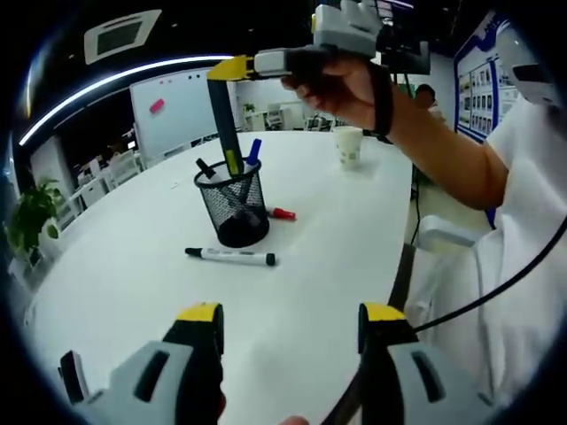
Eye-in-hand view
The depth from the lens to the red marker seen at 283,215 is 284 millimeters.
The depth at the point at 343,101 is 179 millimeters.
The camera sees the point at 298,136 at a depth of 812 millimeters.
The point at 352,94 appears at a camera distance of 168 millimeters.
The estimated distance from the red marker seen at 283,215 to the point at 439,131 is 251 millimeters.
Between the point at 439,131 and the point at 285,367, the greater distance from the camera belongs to the point at 439,131.
